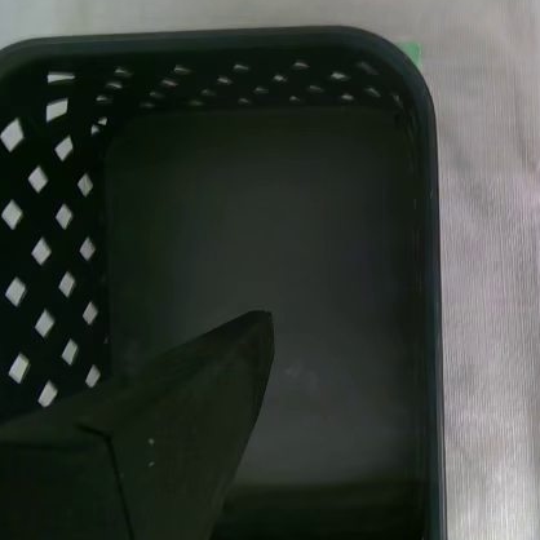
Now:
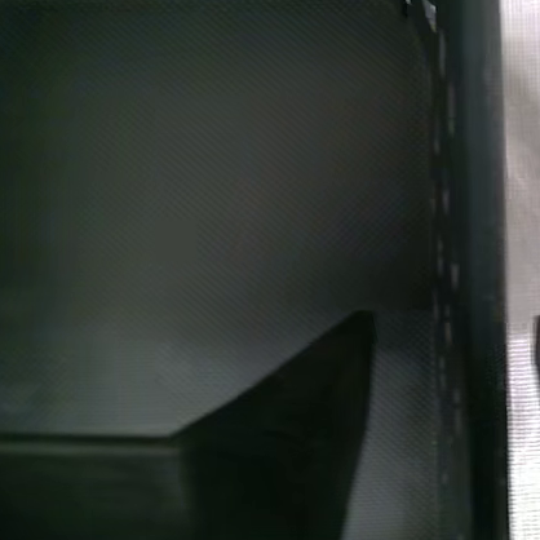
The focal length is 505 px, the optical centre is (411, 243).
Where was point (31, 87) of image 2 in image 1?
[169, 167]
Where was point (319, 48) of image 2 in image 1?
[346, 145]
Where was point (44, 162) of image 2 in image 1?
[176, 213]
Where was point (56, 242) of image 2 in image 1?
[182, 262]
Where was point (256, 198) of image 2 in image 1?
[306, 237]
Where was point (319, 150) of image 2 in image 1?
[345, 208]
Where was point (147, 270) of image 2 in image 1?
[238, 280]
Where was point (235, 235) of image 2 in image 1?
[293, 260]
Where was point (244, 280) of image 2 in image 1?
[298, 288]
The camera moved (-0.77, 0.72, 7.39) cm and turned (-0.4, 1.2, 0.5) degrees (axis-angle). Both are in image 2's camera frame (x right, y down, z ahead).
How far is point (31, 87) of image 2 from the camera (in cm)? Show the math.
Same point in image 1: (169, 167)
Lens distortion: too large to triangulate
Depth by eye: about 11.9 cm
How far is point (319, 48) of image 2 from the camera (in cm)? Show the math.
Same point in image 1: (346, 145)
Lens distortion: small
Without the rotation = (346, 145) rotated by (0.4, -1.2, -0.5) degrees = (334, 142)
Disparity in y = 142 - 48 = 94 px
Pixels from centre = 142 - 243 = -101 px
Depth = (focal length * move down - pixels from centre * move ahead) / disparity = (505 * 0.72 - (-101) * 7.39) / 94 = (363.6 - (-746.39)) / 94 = 1109.99 / 94 = 11.8 cm
